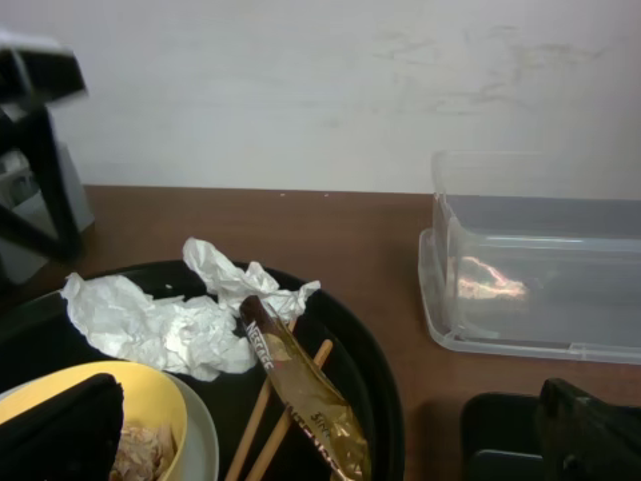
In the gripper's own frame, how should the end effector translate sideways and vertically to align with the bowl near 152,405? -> left 104 millimeters and down 126 millimeters
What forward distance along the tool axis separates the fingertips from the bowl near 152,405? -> about 120 millimeters
